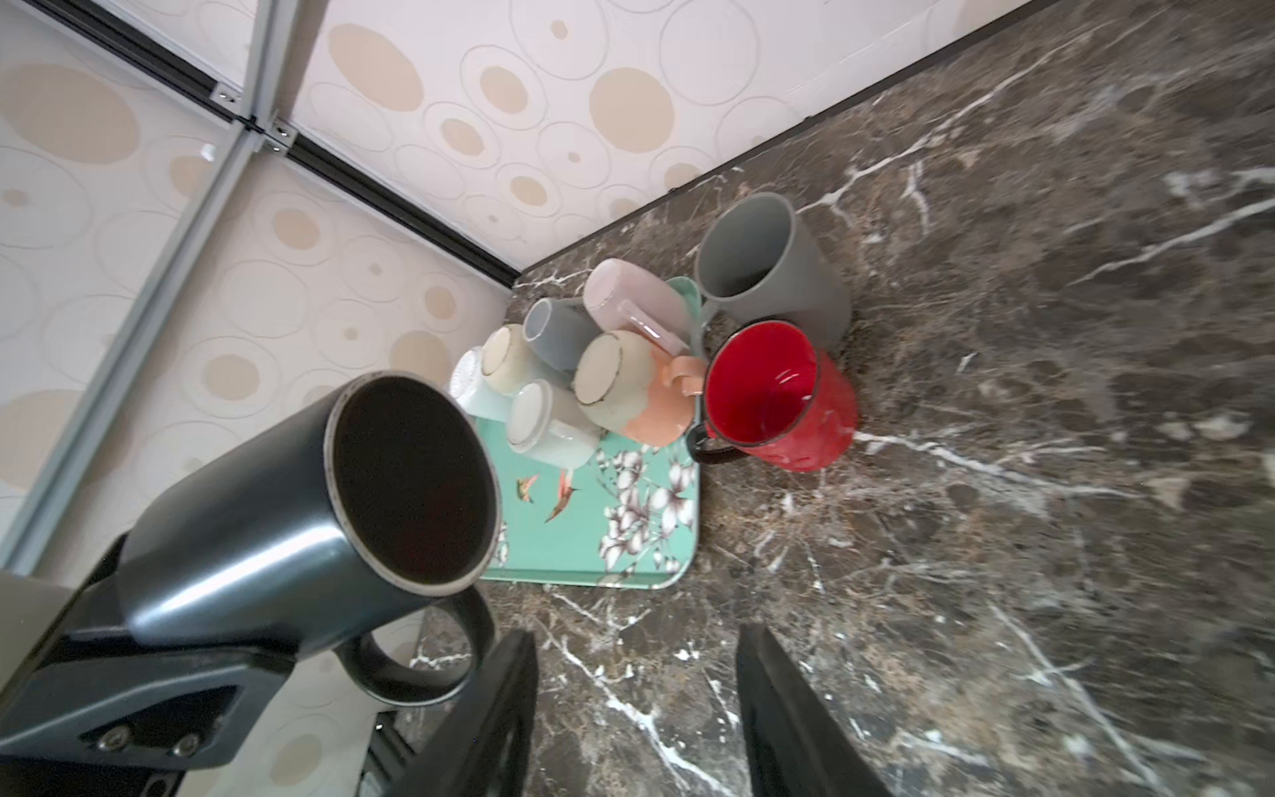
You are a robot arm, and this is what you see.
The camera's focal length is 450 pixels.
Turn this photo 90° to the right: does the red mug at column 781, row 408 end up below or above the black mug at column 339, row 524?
Below.
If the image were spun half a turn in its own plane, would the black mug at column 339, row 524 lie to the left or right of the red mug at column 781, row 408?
Right.
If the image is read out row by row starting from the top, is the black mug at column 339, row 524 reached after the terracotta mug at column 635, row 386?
Yes.
